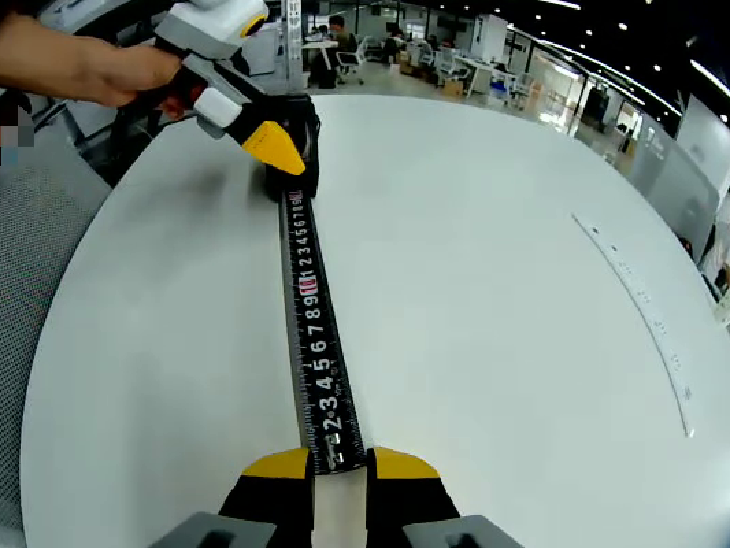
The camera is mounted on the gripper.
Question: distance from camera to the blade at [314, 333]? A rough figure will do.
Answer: Approximately 14 centimetres.

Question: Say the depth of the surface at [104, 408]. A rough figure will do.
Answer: Approximately 10 centimetres.

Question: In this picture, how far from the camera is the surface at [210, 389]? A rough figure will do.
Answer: Approximately 13 centimetres.

